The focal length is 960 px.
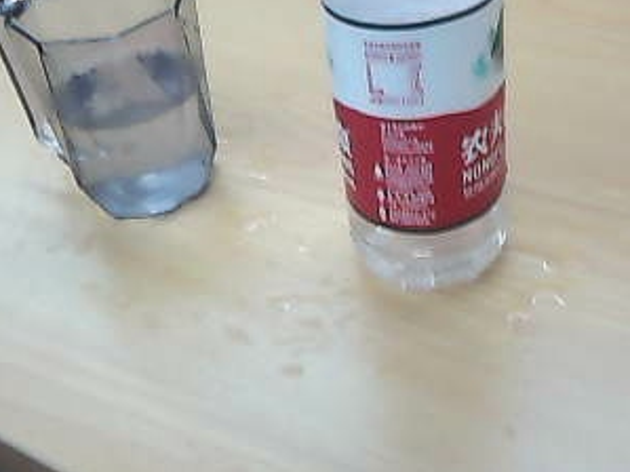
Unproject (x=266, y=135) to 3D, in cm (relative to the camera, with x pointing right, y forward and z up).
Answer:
(-2.5, 49.2, 5.2)

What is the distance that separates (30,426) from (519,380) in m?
0.18

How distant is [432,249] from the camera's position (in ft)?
1.23

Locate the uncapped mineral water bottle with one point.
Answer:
(414, 11)

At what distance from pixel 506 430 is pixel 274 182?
6.90 inches

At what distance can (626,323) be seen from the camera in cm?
37.1

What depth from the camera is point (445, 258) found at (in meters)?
0.38

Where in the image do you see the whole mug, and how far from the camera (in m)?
[114, 85], 0.398 m

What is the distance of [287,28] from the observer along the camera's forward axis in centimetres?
57.5

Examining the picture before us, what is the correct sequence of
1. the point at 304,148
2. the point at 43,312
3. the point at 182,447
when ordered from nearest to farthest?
1. the point at 182,447
2. the point at 43,312
3. the point at 304,148

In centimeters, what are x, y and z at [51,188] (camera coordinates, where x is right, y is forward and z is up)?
(-13.3, 47.8, 2.4)

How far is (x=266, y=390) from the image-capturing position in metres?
0.36

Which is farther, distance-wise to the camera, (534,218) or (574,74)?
(574,74)

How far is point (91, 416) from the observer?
0.36 m

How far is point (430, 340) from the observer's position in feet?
1.23

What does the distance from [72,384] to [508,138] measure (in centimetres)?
23.5

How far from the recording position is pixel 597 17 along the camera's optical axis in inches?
21.40

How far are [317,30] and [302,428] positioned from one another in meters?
0.29

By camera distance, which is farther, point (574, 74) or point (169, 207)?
point (574, 74)
